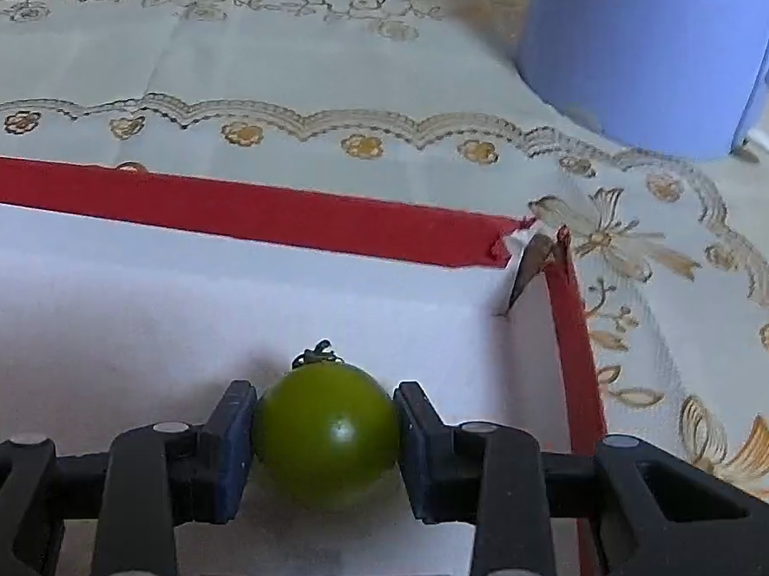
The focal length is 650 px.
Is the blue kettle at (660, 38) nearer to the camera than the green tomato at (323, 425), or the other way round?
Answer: The green tomato.
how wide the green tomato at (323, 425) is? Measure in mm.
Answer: Approx. 29mm.
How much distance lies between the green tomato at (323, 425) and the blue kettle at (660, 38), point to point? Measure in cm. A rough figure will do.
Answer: Approx. 28cm.
